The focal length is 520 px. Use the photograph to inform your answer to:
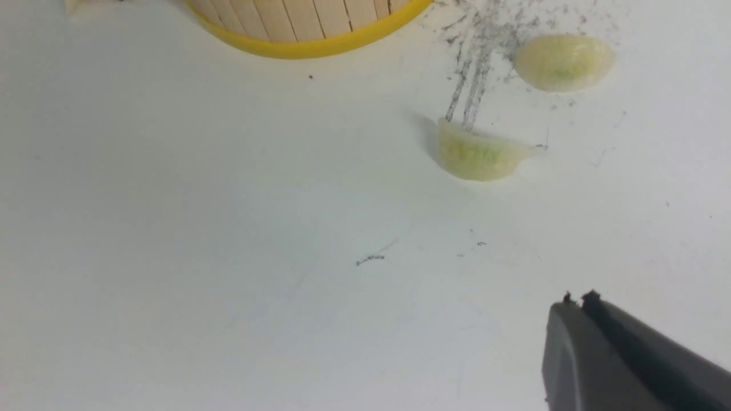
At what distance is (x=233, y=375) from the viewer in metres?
0.283

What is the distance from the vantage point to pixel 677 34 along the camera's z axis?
0.325 m

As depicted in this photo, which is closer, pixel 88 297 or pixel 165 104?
pixel 88 297

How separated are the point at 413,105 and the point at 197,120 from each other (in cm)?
14.9

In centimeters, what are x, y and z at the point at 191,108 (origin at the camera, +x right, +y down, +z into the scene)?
(-12.9, -7.5, 36.3)

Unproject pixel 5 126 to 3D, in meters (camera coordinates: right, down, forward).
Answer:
(-0.275, -0.066, 0.384)

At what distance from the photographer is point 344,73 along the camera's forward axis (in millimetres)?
354

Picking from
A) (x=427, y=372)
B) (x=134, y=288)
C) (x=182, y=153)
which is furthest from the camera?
(x=182, y=153)

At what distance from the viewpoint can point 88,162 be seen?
35.8 cm

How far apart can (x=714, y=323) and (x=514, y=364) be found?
0.325 feet

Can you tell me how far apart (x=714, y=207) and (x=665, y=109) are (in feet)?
0.215

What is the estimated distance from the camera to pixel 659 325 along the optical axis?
0.851 feet

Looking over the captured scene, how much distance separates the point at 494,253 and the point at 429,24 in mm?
172

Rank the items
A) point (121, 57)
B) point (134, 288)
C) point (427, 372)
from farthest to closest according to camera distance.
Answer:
1. point (121, 57)
2. point (134, 288)
3. point (427, 372)

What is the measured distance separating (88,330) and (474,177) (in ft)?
0.803

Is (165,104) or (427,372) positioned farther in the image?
(165,104)

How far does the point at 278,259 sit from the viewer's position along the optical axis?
307 millimetres

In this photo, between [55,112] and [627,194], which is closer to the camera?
[627,194]

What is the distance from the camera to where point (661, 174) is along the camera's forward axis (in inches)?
11.45

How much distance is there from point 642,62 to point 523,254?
5.81 inches

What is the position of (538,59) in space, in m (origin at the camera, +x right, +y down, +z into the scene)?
(0.099, -0.095, 0.318)

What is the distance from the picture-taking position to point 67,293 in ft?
1.049

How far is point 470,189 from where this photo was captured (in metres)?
0.305
